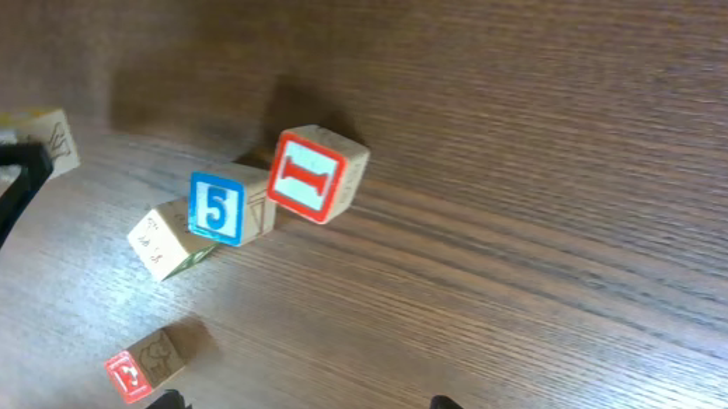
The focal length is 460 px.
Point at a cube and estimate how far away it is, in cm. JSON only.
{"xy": [232, 208], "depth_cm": 20.3}
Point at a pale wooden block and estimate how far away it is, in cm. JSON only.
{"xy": [170, 250], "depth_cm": 22.7}
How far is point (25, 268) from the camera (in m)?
0.339
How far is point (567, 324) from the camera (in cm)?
18.3
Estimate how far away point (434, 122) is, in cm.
18.4
